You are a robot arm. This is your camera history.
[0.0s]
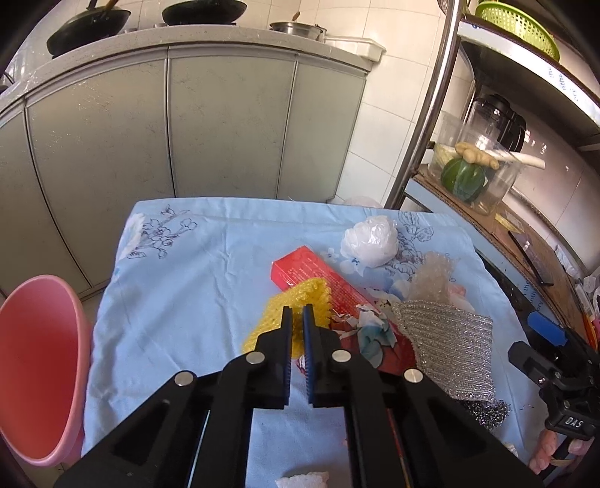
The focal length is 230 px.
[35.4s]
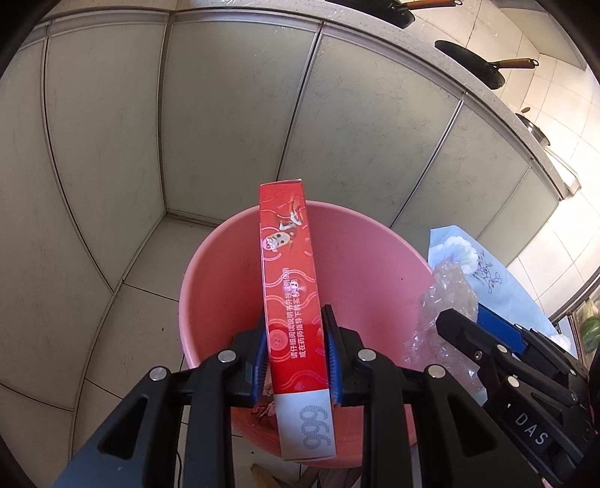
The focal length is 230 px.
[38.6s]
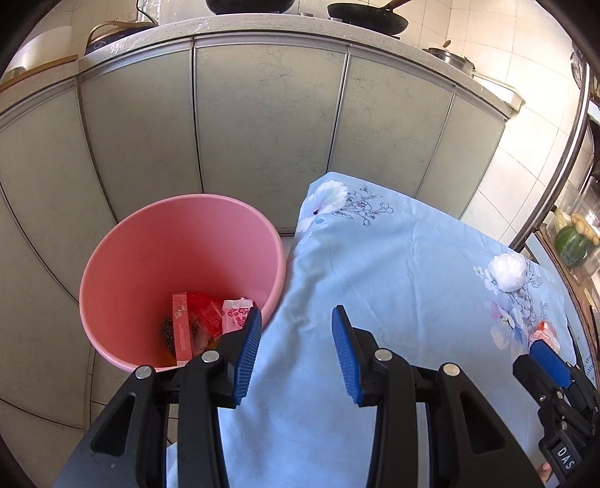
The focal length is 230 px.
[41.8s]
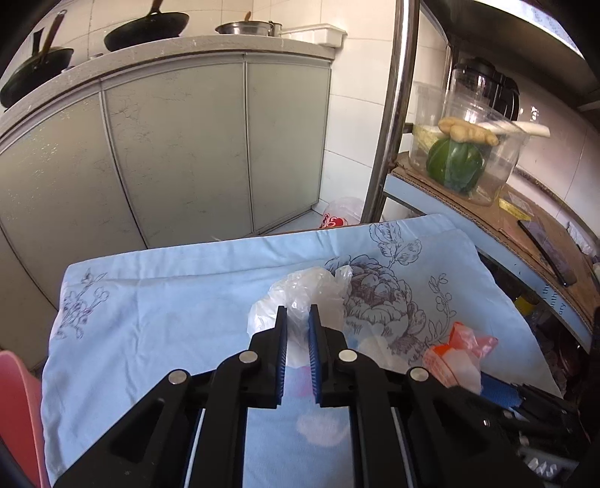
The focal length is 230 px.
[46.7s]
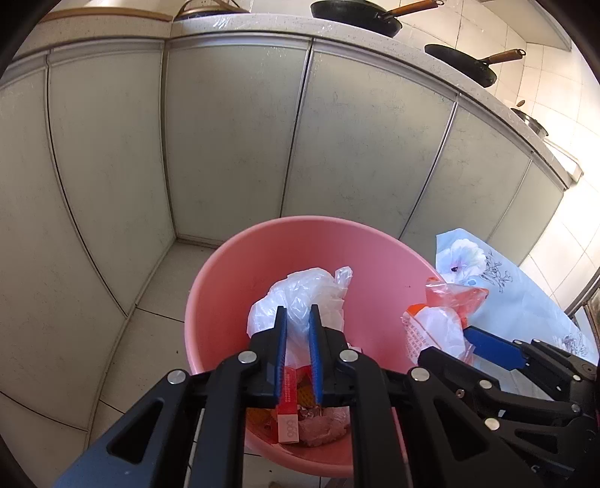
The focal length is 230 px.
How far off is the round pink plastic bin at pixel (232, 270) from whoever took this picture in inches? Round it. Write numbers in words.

seven inches

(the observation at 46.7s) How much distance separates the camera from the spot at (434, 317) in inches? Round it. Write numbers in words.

five inches

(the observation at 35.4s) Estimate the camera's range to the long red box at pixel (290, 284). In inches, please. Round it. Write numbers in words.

four inches

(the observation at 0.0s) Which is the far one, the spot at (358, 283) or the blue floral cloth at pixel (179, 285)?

the spot at (358, 283)

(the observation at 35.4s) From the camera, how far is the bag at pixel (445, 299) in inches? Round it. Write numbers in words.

five inches

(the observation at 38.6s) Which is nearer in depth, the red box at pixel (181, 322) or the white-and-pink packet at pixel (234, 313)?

the red box

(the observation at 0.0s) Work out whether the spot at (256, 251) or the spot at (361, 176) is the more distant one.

the spot at (361, 176)

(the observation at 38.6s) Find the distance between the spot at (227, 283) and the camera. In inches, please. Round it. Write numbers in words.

fourteen inches

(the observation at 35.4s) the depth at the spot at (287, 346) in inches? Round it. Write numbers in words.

three inches

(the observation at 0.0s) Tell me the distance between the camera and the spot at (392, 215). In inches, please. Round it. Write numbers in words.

thirteen inches

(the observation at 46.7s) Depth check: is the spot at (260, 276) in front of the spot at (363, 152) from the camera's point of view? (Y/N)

Y

